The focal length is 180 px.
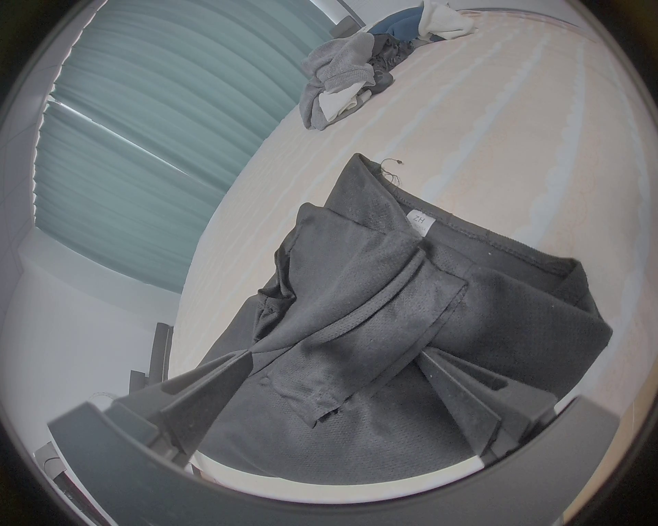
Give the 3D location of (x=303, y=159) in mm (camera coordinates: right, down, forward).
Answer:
(-48, -200, 310)

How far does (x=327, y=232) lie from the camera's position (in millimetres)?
155

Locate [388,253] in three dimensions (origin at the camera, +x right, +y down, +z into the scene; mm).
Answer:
(32, -5, 94)

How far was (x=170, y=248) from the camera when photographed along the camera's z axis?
1.527 m

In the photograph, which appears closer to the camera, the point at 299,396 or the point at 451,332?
the point at 451,332

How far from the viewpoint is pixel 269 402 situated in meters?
0.128

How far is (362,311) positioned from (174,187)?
6.148ft

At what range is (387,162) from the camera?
16.1 cm

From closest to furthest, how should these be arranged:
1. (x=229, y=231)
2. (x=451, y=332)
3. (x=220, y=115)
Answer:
1. (x=451, y=332)
2. (x=229, y=231)
3. (x=220, y=115)

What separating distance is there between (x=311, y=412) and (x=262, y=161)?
0.785m

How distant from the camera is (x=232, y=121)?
1018 mm

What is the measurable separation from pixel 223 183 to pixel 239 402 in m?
1.672

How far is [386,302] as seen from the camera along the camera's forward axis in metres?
0.094

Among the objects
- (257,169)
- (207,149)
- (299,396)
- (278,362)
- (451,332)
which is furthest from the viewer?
(207,149)

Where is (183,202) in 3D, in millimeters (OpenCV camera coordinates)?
(-1339, -557, 1296)

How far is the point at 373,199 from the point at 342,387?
127 mm

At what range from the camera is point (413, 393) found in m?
0.075

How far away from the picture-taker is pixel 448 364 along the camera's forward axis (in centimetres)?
6.1

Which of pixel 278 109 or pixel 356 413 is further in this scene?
pixel 278 109

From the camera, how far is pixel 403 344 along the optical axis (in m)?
0.085

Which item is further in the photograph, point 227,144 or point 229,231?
point 227,144

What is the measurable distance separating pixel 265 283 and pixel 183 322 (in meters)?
0.756

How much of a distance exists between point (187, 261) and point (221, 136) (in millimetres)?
1414
